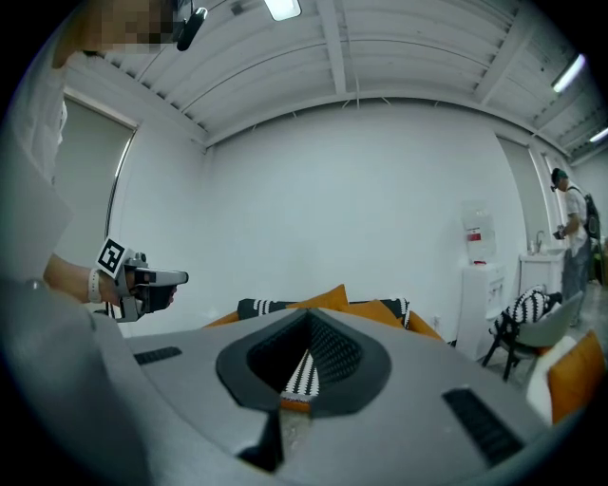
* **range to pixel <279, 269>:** 134.5cm
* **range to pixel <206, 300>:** 157.9cm
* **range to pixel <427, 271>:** 99.1cm
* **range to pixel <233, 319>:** 118.4cm
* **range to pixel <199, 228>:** 171.5cm
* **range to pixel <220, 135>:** 160.7cm
